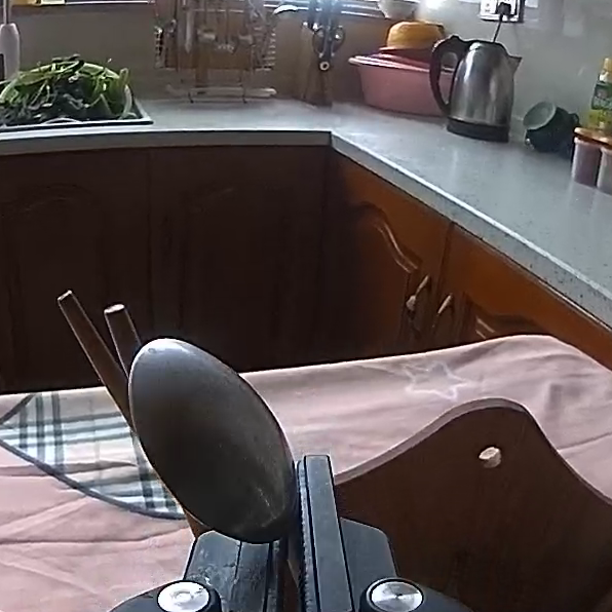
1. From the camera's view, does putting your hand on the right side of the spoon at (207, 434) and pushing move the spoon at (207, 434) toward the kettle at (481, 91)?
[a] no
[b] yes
a
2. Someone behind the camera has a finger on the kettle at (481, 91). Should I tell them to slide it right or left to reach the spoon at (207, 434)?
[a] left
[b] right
a
